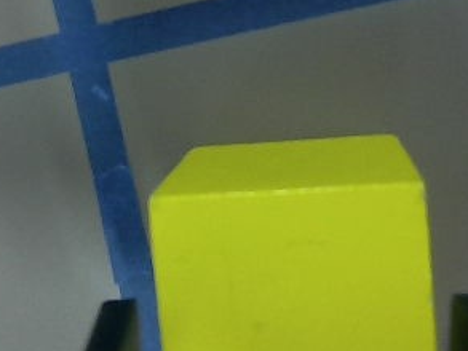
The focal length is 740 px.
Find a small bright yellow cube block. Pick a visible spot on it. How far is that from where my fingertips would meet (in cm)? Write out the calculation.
Where the fingertips would meet: pixel (293, 332), depth ≈ 16.0 cm
Small bright yellow cube block: pixel (293, 243), depth ≈ 13.2 cm
Ahead = object depth − fingertip depth = 13.2 − 16.0 = -2.8 cm
Right of the fingertips ≈ -0.2 cm
Down from the fingertips ≈ -2.6 cm
Total distance = √(ahead² + right² + down²) = √((-2.8)² + (-0.2)² + (-2.6)²) = 3.8 cm
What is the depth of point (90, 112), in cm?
18.4
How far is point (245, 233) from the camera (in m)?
0.132
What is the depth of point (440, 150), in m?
0.176
